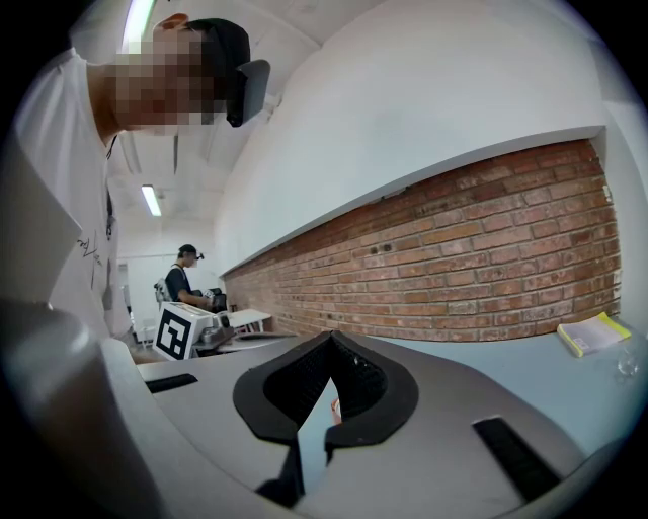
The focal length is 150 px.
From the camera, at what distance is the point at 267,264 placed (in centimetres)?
152.6

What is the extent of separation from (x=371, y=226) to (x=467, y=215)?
1.351 feet

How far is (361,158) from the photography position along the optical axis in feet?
1.862

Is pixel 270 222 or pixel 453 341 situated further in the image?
pixel 270 222

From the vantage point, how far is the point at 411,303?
0.605m

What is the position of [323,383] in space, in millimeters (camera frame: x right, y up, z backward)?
(-5, -82, -84)

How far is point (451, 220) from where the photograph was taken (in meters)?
0.481

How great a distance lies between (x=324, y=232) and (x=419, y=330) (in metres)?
0.729

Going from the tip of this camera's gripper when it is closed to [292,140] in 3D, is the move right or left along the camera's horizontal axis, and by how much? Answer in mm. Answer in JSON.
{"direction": "left", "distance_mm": 266}

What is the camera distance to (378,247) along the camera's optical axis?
0.701 metres

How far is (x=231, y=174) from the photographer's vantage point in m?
2.216

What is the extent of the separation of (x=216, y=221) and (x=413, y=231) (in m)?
4.441

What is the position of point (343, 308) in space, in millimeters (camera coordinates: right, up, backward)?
(74, -292, -866)

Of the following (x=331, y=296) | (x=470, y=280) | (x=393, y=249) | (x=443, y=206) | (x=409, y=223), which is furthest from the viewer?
(x=331, y=296)

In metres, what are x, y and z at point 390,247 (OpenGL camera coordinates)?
(0.266, 0.048, -0.661)

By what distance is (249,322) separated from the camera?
1.390m

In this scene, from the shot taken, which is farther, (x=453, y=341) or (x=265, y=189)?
(x=265, y=189)

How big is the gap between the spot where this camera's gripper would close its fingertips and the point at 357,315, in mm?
756

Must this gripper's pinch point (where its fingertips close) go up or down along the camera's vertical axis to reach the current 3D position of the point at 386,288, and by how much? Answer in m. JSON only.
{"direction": "down", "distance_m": 0.086}

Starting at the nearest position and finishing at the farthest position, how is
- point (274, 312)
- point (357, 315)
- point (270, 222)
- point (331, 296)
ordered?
point (357, 315) → point (331, 296) → point (270, 222) → point (274, 312)

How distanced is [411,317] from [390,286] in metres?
0.170

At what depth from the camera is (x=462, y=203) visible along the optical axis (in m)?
0.444

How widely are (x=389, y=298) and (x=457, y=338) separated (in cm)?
33.9

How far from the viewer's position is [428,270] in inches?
21.74

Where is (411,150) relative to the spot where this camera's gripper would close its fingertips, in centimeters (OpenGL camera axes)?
(28.7, 42.8, -32.5)

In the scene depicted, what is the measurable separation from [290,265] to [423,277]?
96.6 centimetres

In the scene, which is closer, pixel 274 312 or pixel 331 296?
pixel 331 296
